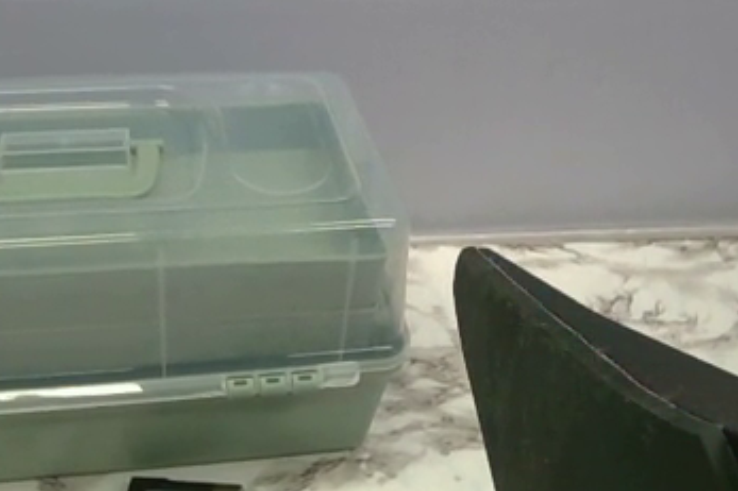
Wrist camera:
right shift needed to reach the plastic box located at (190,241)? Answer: No
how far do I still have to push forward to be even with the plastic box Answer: 18.3 cm
